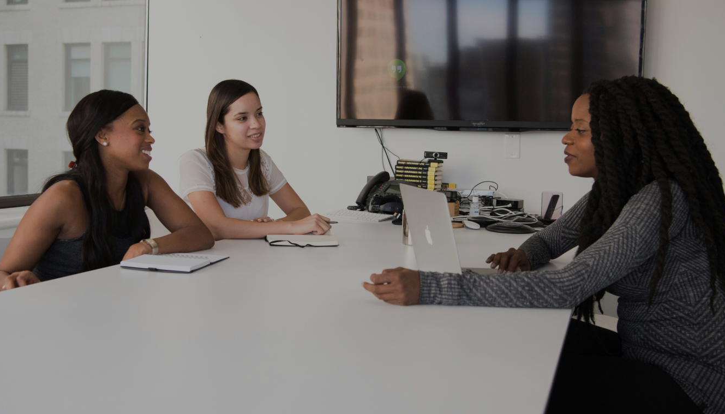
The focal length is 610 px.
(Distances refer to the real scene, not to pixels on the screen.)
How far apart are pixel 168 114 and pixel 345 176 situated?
1.31 metres

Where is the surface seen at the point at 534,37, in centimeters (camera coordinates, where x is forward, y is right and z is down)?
(338, 94, -93)

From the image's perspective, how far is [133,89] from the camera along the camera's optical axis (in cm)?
414

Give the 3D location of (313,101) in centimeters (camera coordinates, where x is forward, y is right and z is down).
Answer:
(380, -30, -66)

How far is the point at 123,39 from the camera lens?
404 cm

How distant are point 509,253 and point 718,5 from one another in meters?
2.33

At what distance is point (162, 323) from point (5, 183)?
2857 millimetres

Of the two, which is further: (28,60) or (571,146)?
(28,60)

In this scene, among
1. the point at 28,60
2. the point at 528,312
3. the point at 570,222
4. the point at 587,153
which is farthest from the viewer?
the point at 28,60

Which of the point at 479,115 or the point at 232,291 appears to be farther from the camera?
the point at 479,115

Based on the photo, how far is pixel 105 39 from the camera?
393cm

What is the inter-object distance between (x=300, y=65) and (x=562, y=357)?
284 centimetres

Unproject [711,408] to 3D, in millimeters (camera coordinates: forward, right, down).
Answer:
(1204, 660, 382)

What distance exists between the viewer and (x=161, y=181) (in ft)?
6.93

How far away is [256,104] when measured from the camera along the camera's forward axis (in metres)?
2.50

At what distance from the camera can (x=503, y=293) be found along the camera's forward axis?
1237mm

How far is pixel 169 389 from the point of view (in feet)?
2.62

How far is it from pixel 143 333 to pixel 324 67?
2.94 m

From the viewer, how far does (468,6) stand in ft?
11.4

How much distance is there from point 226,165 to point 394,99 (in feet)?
4.76

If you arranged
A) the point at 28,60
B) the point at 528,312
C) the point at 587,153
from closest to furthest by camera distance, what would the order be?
the point at 528,312
the point at 587,153
the point at 28,60

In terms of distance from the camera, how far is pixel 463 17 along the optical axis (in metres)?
3.47

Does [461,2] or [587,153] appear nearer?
[587,153]
